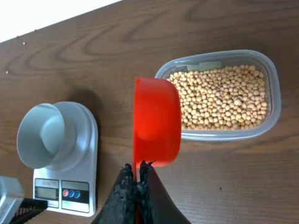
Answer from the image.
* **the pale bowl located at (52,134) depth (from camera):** 0.396 m.
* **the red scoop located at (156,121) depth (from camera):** 0.106 m.
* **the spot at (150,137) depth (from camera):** 0.104 m.
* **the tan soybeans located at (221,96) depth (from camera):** 0.294 m.
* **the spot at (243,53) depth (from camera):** 0.278 m.
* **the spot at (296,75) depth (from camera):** 0.317 m.
